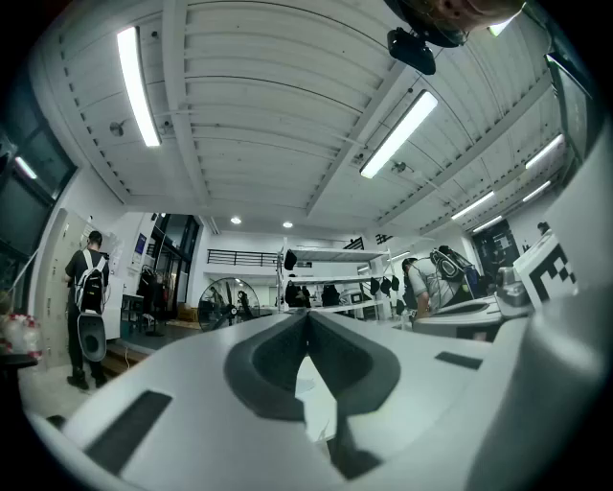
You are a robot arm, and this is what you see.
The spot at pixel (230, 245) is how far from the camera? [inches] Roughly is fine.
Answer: Around 281 inches.
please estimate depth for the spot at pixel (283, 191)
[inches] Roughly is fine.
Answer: Around 93 inches.
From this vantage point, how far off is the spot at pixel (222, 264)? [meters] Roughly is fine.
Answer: Around 6.64 meters.
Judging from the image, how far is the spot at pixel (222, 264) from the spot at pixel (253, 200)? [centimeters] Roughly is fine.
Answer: Around 554 centimeters.
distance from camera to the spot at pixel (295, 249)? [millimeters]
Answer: Around 1934 millimeters.
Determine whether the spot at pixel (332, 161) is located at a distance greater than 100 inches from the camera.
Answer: No.
